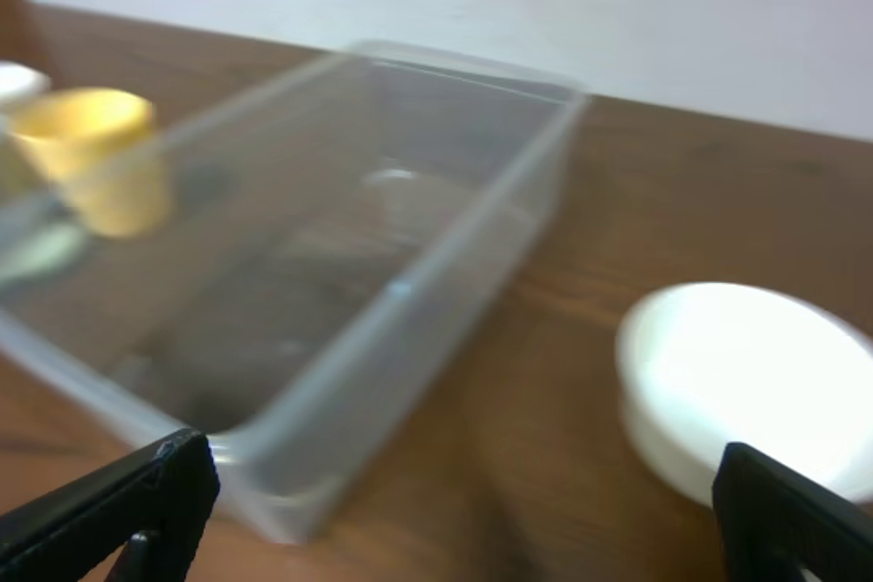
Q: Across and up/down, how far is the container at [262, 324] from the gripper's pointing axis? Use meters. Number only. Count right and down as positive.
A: -0.120, 0.080
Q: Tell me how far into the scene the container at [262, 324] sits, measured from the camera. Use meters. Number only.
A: 0.318
